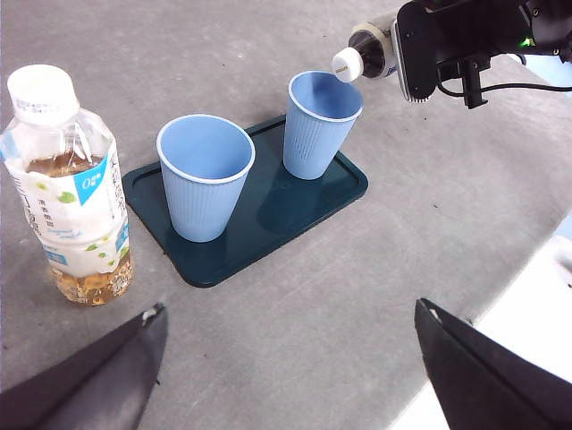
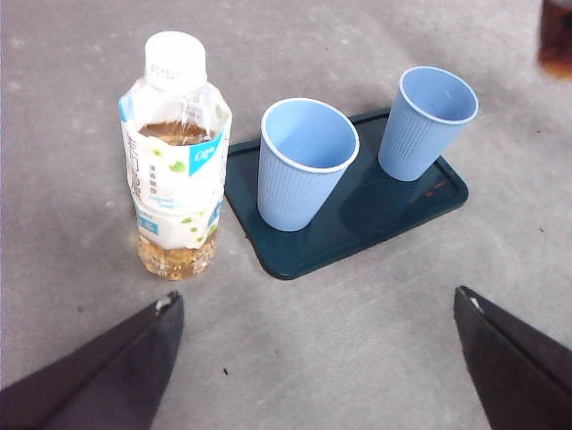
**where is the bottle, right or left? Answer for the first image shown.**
left

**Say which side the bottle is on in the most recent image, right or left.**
left

